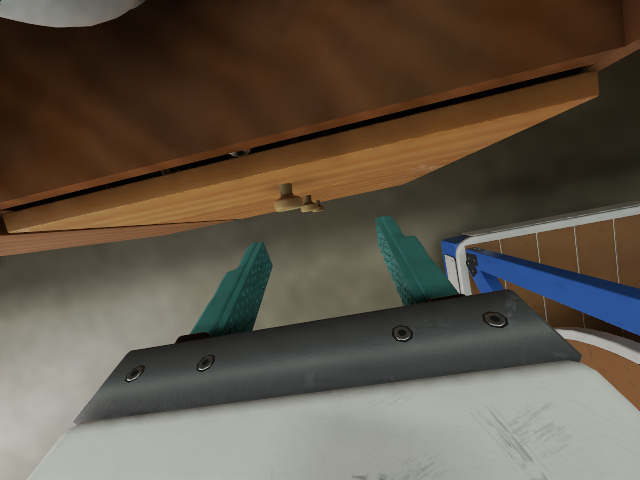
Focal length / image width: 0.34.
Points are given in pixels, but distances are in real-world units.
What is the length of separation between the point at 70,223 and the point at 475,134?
389 mm

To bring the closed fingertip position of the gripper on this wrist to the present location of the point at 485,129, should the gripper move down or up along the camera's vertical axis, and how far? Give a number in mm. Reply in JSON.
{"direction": "up", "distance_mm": 93}

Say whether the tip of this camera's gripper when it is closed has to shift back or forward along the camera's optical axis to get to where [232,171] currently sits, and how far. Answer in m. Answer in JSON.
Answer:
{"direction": "forward", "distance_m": 0.040}

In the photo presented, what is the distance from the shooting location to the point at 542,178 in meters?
0.714

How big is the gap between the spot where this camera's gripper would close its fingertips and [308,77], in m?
0.112

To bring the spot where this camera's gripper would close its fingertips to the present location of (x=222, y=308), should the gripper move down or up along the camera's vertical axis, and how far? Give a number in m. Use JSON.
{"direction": "down", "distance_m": 0.027}

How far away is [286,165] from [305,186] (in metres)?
0.124

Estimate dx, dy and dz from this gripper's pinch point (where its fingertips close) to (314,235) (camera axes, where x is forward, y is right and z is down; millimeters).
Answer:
(641, -19, -17)

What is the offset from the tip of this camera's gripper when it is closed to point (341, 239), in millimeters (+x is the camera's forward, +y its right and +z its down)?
(635, 71, -4)

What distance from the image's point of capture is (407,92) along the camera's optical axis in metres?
0.155

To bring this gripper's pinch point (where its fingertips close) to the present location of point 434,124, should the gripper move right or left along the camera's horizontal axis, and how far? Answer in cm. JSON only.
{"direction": "right", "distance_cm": 8.4}

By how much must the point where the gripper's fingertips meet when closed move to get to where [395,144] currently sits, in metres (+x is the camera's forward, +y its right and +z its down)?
(0.031, 0.058, -0.076)

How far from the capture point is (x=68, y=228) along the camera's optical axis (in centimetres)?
25.9

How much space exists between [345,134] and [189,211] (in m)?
0.246

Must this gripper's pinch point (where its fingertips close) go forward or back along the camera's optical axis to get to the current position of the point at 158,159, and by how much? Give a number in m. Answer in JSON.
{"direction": "forward", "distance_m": 0.023}

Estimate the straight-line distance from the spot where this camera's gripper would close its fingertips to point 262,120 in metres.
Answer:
0.096

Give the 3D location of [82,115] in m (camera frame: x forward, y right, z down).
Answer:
(0.177, -0.177, -0.093)

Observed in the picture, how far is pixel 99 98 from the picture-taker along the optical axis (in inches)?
6.85

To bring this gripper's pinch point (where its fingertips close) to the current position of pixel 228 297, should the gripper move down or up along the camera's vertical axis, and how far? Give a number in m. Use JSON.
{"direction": "down", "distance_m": 0.024}

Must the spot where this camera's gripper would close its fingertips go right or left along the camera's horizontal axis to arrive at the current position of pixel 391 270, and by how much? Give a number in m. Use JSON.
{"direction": "right", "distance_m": 0.034}
